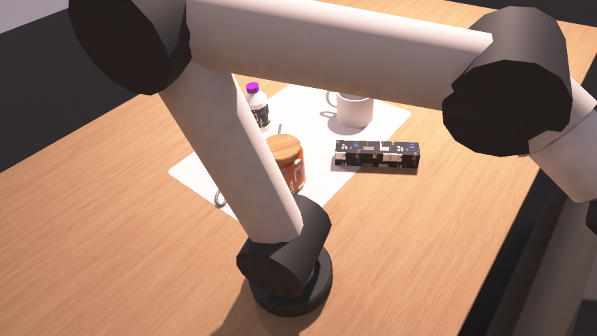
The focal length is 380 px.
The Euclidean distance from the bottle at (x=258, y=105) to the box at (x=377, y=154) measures 30.0cm.
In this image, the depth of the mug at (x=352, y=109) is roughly 90.2cm.
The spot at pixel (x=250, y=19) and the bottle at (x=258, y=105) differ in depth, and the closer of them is the spot at pixel (x=250, y=19).
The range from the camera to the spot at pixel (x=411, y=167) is 82.1cm.
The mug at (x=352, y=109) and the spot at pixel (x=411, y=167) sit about 19.5cm from each other.
